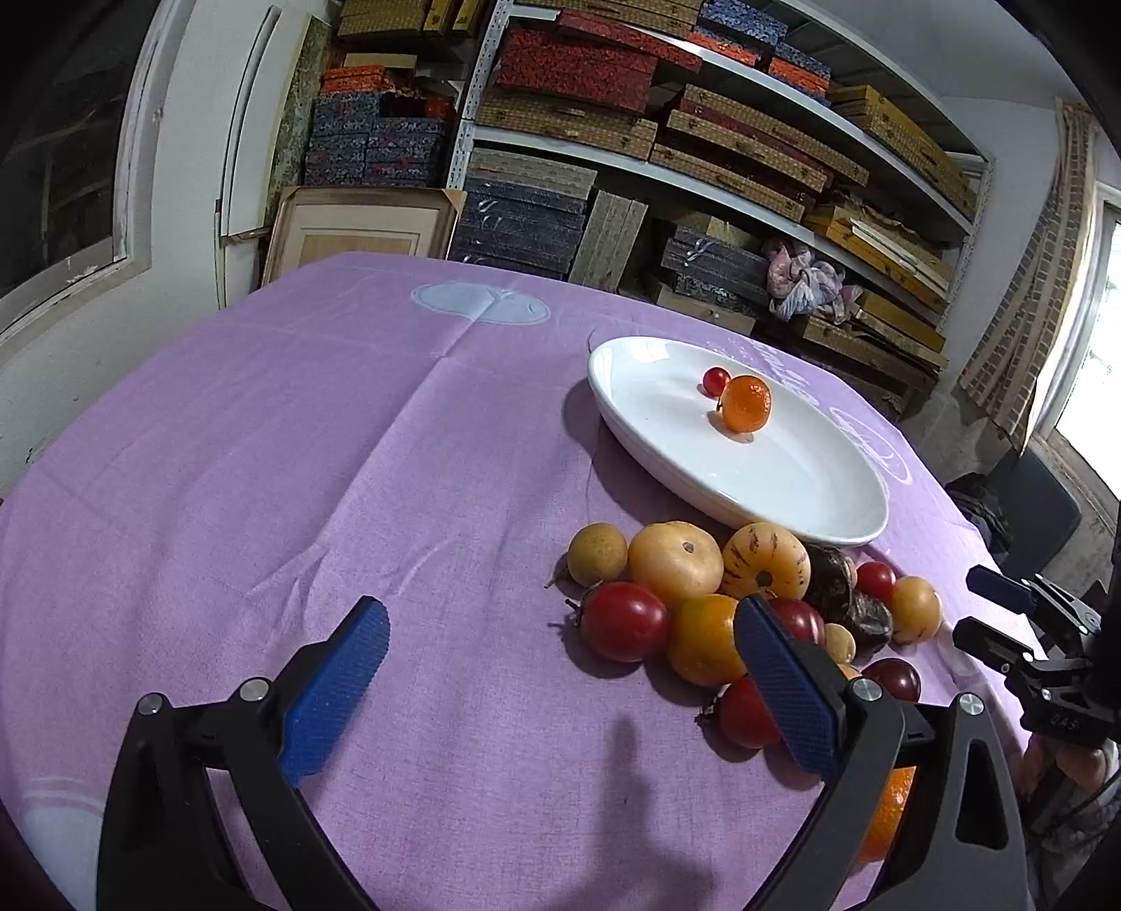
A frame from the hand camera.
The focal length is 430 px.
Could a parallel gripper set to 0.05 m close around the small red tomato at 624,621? yes
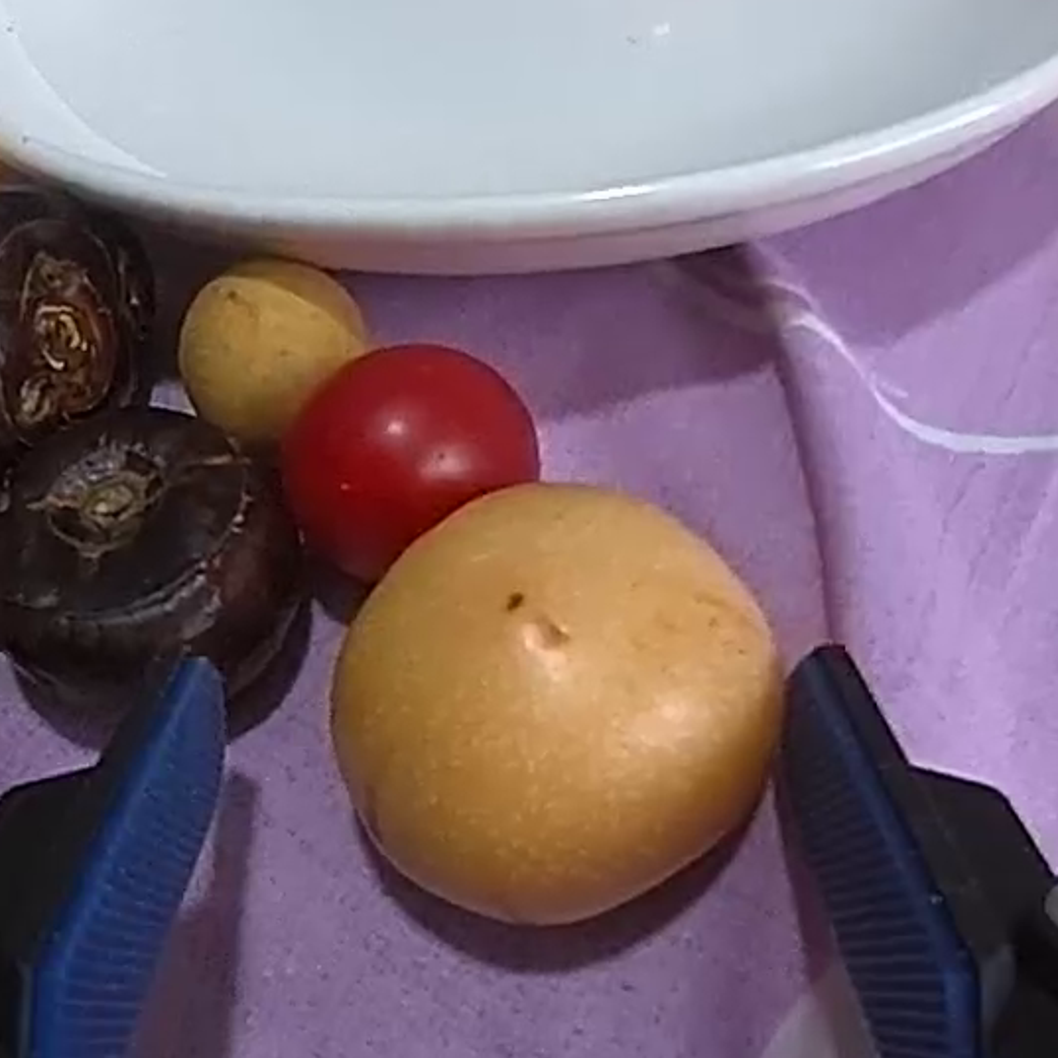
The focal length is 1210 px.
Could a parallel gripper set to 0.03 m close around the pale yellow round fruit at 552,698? no
